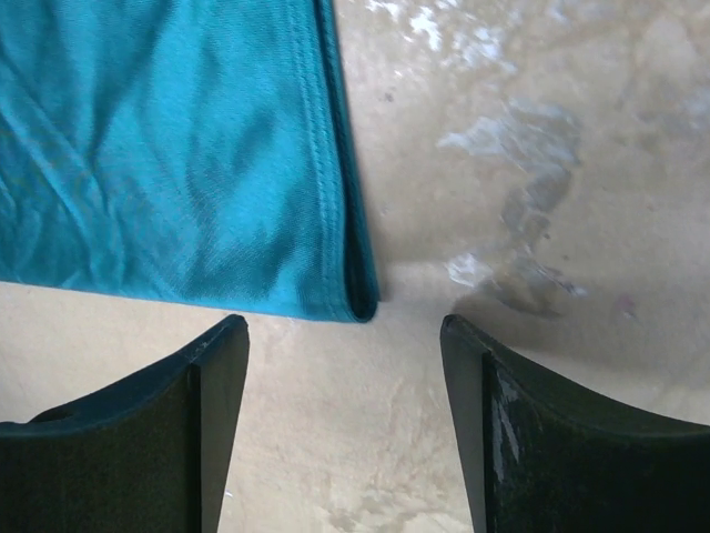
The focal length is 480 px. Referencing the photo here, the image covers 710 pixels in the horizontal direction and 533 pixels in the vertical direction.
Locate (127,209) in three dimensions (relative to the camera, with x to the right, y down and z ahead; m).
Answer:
(-0.094, -0.023, 0.196)

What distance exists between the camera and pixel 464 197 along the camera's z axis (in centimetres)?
13.0

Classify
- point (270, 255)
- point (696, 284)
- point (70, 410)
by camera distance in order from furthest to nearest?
point (270, 255), point (696, 284), point (70, 410)

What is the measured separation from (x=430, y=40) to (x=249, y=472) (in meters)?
0.23

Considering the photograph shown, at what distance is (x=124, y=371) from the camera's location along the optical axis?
10.47 inches

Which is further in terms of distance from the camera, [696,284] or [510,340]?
[510,340]

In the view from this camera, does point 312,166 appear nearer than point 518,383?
No

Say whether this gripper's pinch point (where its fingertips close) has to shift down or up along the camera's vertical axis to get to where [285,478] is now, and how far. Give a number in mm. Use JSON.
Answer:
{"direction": "down", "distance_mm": 89}

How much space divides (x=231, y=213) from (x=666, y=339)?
0.449 feet

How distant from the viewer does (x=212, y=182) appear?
0.548 ft

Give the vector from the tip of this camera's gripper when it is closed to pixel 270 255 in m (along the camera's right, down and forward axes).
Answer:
(-0.027, -0.021, 0.020)

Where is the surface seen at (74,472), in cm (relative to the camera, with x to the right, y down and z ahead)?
(-3.3, 2.4, 5.6)

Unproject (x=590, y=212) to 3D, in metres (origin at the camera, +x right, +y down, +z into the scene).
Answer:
(0.057, -0.013, 0.118)

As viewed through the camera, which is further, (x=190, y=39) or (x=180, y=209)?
(x=180, y=209)

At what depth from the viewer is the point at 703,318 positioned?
0.384ft

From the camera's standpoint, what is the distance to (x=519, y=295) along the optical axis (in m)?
0.14

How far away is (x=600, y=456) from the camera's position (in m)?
0.06

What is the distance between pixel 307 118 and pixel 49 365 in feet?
0.91

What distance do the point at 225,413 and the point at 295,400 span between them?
8.8 centimetres

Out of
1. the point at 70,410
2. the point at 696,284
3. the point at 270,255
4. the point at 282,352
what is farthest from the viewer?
the point at 282,352

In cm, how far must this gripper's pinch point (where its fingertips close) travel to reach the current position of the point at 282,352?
5.6

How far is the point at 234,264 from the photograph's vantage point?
0.590 ft

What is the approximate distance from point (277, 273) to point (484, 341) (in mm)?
81

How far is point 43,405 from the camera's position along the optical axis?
35.1 centimetres

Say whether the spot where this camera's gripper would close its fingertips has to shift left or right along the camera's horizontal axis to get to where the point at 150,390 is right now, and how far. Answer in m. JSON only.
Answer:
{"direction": "left", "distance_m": 0.034}

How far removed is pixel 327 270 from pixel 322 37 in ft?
0.23

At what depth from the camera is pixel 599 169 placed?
11.2 centimetres
